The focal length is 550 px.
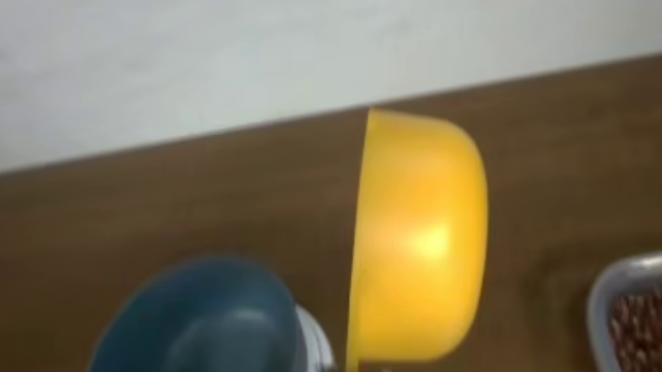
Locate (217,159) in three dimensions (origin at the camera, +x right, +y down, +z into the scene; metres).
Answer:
(-0.138, -0.033, 0.681)

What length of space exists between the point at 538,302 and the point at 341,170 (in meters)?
0.25

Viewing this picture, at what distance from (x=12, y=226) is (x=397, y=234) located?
2.458 ft

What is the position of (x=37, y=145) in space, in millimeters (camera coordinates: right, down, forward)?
(-392, -54, 754)

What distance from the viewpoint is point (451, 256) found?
91mm

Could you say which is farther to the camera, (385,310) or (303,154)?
(303,154)

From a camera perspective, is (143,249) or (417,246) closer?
(417,246)

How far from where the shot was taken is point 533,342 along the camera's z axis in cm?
42.6

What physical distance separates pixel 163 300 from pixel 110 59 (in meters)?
0.32

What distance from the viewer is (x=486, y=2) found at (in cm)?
54.5

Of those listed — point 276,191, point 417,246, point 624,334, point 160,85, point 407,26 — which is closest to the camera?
point 417,246

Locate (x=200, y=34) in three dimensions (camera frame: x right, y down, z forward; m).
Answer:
(-0.140, -0.163, 0.601)

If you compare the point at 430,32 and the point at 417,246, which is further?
the point at 430,32

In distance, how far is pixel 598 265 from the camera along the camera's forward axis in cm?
44.9

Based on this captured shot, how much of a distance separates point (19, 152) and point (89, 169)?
113 millimetres

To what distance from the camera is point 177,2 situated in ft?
1.87

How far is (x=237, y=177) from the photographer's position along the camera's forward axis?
0.65 m

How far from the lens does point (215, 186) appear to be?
0.65m

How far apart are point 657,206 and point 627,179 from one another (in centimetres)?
3.8

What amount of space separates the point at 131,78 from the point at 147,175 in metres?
0.12

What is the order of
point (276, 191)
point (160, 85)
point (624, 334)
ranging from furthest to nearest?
point (160, 85) → point (276, 191) → point (624, 334)

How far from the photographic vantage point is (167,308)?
455mm

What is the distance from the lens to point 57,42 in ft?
2.03
